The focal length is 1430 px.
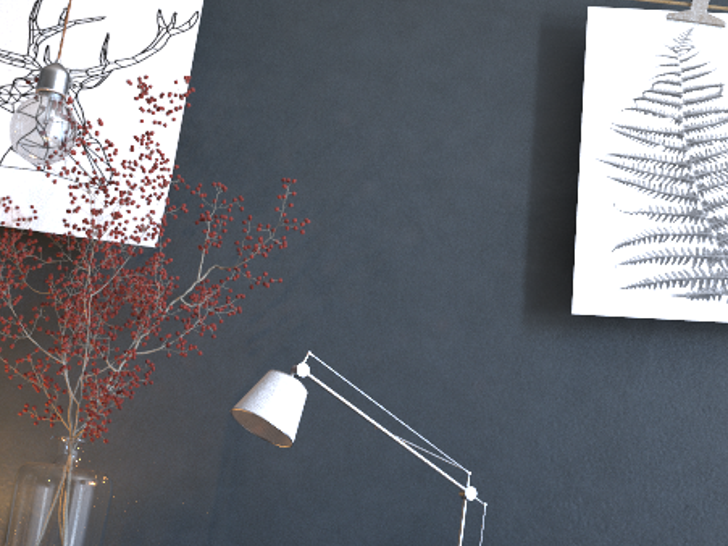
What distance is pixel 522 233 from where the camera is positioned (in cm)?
298

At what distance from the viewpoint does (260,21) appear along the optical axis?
10.2ft

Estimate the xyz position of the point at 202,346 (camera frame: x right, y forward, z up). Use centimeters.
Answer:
(-33, 295, -15)

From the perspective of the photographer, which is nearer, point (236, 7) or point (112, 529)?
point (112, 529)

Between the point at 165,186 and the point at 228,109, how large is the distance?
0.40 metres

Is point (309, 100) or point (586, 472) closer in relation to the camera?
point (586, 472)

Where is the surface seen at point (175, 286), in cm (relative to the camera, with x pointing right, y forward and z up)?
(-36, 277, -3)

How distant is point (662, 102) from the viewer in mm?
2933

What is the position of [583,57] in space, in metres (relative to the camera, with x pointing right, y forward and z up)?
(0.47, 3.06, 0.46)

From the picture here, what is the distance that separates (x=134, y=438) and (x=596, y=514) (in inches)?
37.0

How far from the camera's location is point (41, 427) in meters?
2.93

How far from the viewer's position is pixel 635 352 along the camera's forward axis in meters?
2.92

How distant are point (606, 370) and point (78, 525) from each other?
1087 millimetres

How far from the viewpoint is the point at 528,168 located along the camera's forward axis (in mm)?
3011

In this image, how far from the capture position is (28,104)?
2367 millimetres

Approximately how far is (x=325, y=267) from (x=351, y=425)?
33 centimetres

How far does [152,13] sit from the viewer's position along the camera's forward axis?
9.88ft

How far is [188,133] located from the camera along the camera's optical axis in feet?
10.0

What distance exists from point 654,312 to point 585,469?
13.5 inches

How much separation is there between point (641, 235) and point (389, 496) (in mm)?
729

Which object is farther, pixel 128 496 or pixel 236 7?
pixel 236 7
